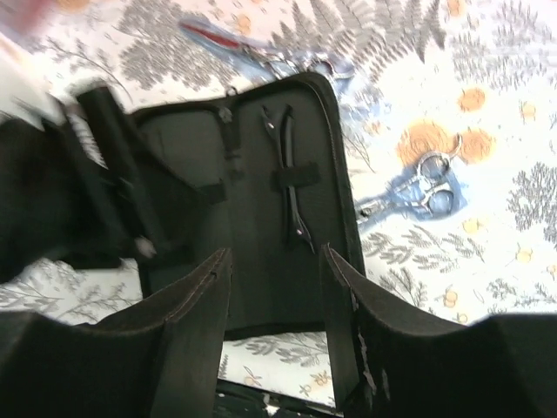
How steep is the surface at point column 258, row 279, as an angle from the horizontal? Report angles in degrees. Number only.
1
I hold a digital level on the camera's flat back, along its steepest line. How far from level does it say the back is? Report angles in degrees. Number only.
8
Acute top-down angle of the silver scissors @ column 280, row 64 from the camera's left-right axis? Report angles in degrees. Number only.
19
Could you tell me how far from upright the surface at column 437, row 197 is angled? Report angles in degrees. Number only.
89
